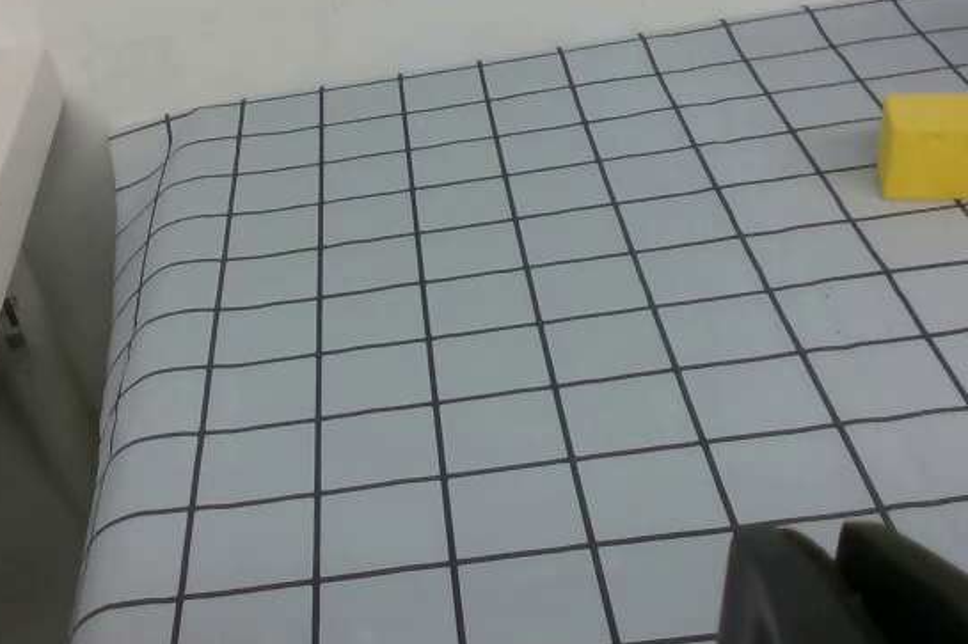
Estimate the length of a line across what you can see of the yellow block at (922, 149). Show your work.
True span ≈ 5.3 cm
Endpoints: (922, 94), (922, 199)
Span in the image = 199 - 94 = 105 px
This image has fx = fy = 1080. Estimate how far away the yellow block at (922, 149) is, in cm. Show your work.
Depth = focal length · true span / span in the image = 1080 · 5.3 / 105 = 54.5 cm
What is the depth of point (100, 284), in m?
0.859
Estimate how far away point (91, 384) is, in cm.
91.5
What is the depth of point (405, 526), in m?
0.433
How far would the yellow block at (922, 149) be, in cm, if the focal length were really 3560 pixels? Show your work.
Depth = focal length · true span / span in the image = 3560 · 5.3 / 105 = 179.7 cm
